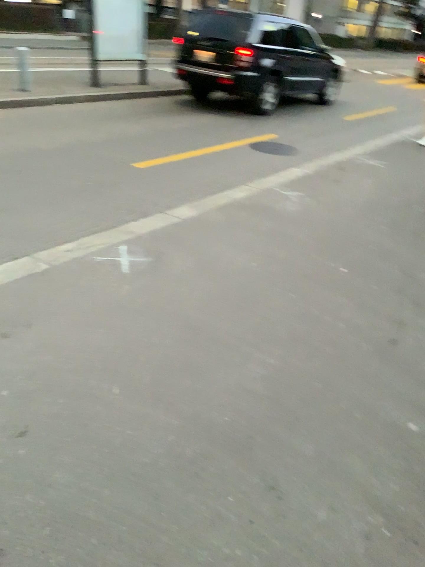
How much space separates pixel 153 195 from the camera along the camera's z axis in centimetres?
466

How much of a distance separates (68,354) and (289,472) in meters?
1.13

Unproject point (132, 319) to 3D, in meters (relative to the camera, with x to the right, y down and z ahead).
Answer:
(-0.42, 0.22, 2.48)

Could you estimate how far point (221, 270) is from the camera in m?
3.08

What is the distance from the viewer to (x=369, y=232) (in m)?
3.93

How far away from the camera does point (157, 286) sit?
2.83 m

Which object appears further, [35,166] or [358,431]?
[35,166]

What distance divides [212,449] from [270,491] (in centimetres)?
26

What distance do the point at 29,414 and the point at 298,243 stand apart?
7.67 feet

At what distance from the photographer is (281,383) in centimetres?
210

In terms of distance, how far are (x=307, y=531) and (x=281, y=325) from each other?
1.19 meters

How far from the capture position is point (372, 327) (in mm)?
2588

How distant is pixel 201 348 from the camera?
2299mm

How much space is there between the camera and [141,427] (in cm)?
181

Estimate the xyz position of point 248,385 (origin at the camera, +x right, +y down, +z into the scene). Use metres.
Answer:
(0.16, 0.47, 2.06)

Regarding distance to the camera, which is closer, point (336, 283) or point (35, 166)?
point (336, 283)

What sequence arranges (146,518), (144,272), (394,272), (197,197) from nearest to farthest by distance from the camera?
(146,518)
(144,272)
(394,272)
(197,197)

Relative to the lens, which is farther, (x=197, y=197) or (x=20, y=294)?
(x=197, y=197)

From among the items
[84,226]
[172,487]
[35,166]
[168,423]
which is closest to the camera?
[172,487]

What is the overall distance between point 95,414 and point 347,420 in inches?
39.9

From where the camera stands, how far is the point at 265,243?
3.52m

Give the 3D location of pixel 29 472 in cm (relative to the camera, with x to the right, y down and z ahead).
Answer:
(-62, 66, 160)

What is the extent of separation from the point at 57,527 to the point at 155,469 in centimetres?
35
